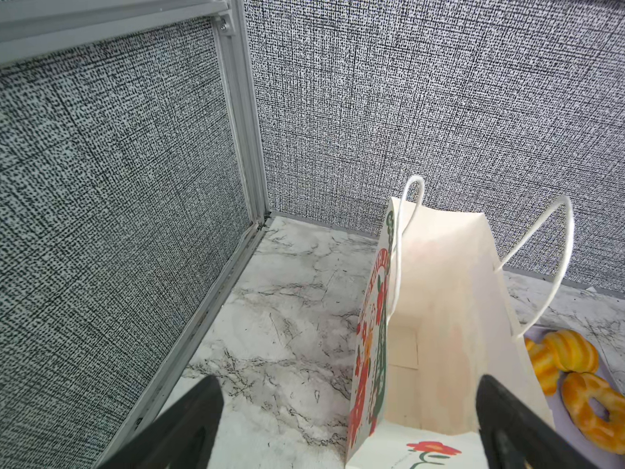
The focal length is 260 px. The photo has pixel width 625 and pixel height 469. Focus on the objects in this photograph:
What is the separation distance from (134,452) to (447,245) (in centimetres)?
31.7

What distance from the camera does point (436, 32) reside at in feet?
1.233

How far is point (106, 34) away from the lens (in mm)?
281

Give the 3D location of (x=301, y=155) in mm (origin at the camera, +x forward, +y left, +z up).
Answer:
(580, 20, 160)

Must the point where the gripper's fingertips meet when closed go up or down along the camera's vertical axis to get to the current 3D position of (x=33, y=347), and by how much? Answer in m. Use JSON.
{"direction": "down", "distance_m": 0.054}

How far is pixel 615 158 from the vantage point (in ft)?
1.288

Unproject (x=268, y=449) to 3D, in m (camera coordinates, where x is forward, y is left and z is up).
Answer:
(0.350, 0.057, -0.267)

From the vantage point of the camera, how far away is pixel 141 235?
0.393 m

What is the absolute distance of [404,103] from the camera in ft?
1.477

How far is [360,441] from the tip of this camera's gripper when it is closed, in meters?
0.169

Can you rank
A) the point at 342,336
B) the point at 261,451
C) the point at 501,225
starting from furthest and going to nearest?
the point at 501,225 > the point at 342,336 > the point at 261,451

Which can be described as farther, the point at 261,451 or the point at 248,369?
the point at 248,369

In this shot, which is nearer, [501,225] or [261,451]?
[261,451]

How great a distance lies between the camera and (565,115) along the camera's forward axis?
38.2 cm

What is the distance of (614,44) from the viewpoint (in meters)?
0.317

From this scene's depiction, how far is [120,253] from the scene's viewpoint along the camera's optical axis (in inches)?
14.43

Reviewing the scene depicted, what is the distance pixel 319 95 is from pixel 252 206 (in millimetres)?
298

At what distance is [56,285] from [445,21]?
0.573 metres

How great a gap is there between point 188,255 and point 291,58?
1.207ft

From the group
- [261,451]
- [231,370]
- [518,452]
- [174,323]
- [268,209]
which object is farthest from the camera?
[268,209]

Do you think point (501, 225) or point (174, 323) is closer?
point (174, 323)

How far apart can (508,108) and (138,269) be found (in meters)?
0.620

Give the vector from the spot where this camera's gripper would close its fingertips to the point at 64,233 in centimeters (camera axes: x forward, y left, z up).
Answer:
(20.9, 26.4, 5.3)

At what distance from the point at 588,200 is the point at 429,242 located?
1.399ft

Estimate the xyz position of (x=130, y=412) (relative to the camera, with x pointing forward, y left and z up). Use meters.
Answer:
(0.429, 0.273, -0.253)

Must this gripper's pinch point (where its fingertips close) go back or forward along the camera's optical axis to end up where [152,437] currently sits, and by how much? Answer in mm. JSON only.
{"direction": "back", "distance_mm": 21}

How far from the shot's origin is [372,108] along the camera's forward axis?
47.2 centimetres
